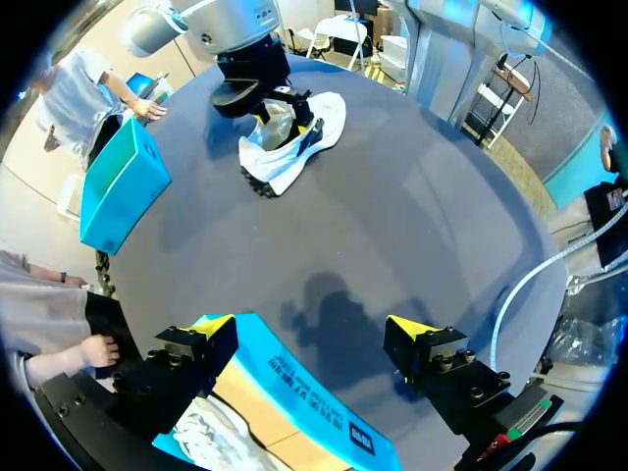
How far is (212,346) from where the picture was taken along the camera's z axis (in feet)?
0.243

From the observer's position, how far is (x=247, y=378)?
167 mm

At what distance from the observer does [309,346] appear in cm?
29.8

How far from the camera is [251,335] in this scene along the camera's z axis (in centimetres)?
24.8

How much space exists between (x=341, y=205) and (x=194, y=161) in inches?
15.58

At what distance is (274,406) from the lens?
0.508 ft

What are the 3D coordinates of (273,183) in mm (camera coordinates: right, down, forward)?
(-69, -102, 356)

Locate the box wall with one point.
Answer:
(295,393)

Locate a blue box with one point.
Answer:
[119,187]

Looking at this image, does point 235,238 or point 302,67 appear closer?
point 235,238

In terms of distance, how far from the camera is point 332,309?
1.026 ft

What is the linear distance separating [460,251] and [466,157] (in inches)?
9.70

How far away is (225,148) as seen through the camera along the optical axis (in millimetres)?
447

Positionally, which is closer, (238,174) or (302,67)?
(238,174)

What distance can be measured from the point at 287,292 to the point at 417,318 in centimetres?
21.8

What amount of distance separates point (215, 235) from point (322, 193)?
222 mm

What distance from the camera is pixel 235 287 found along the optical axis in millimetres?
340

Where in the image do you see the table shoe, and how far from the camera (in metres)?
(289, 147), 0.317 metres

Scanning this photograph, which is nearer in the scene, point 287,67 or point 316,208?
point 287,67

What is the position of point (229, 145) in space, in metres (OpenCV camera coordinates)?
(-0.206, -0.234, 0.448)
